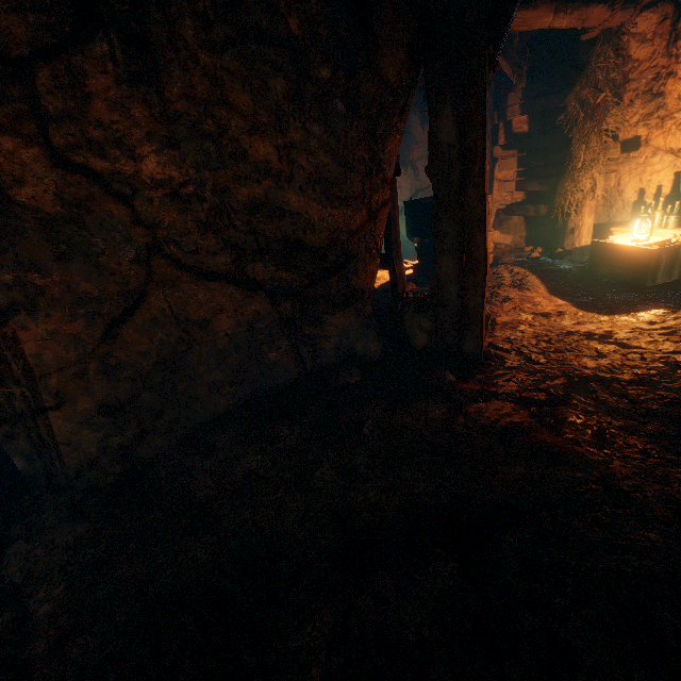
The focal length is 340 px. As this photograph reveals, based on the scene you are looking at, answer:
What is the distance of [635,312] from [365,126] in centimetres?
417

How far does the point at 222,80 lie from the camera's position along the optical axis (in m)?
2.69

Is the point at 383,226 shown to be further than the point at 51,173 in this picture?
Yes

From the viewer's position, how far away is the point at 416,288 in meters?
6.54

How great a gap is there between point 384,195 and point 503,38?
1.56m

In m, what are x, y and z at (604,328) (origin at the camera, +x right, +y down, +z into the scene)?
(3.31, -0.15, 4.27)

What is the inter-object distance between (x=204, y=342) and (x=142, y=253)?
996 millimetres

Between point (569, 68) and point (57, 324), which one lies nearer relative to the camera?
point (57, 324)

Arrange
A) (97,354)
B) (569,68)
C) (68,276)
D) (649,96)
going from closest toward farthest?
(68,276), (97,354), (649,96), (569,68)

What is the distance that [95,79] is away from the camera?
2393mm

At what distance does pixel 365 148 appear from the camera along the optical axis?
3.36m

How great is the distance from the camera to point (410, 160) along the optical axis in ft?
37.8

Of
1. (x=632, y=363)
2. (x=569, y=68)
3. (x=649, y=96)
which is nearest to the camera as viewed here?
(x=632, y=363)

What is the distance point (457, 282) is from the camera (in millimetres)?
3676

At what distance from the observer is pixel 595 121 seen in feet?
19.2

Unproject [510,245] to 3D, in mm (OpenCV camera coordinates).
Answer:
(4264, -2393, 8555)

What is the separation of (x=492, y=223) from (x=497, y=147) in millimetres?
1728

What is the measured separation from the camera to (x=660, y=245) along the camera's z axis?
16.5ft

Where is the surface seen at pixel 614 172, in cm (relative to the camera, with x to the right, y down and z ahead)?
(493, -302, 613)

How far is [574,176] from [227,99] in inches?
256

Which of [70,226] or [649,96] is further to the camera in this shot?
[649,96]

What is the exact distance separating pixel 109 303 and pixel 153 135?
142 centimetres

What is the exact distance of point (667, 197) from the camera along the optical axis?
5957 mm
